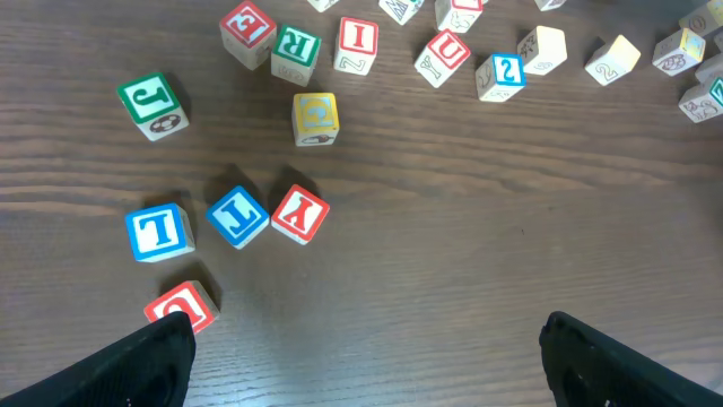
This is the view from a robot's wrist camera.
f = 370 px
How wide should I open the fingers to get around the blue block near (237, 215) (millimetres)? roughly 30 millimetres
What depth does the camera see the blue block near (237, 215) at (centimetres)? roughly 24.0 centimetres
